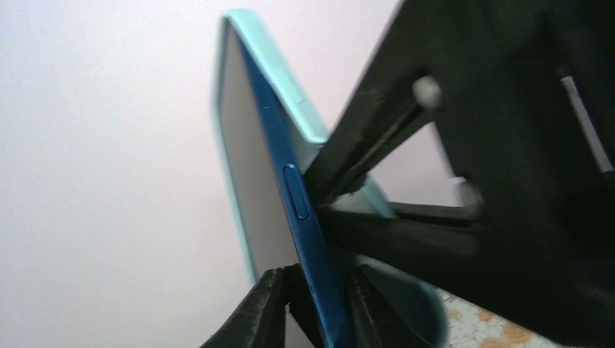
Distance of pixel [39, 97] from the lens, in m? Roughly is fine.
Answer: 0.33 m.
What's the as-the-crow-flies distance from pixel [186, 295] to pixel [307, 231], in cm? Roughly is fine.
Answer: 42 cm.
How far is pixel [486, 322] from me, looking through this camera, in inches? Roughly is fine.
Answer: 15 in.
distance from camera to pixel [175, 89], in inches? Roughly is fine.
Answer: 14 in.
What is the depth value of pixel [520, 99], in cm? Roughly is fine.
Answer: 4 cm.
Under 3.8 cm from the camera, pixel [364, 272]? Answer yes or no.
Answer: No.
